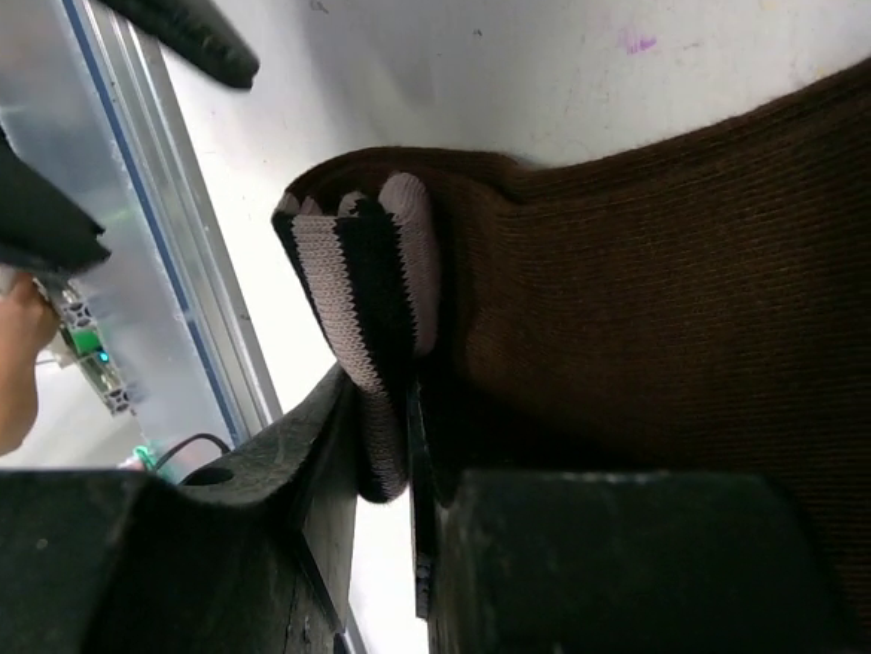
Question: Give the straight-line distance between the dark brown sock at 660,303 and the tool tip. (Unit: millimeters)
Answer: Estimated at 79 millimeters.

